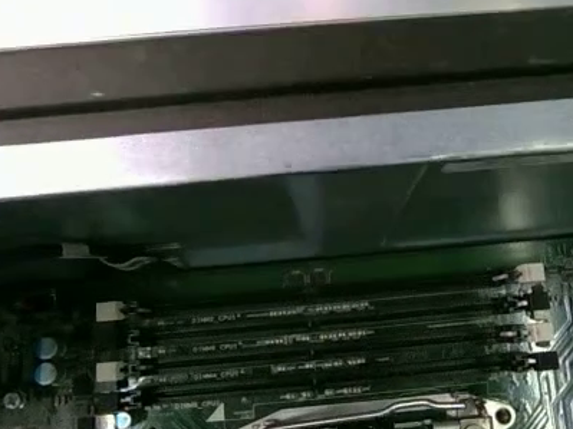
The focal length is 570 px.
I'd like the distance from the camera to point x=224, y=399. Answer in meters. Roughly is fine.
The camera is 0.21 m from point x=224, y=399.
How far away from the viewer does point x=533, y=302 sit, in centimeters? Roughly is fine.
About 19 cm from the camera.
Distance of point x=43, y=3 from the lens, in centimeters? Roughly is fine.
About 27 cm from the camera.
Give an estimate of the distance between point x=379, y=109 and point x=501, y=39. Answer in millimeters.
Approximately 17 mm.
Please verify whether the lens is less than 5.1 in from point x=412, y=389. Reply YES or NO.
NO
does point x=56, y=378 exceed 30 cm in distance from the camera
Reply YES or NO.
NO
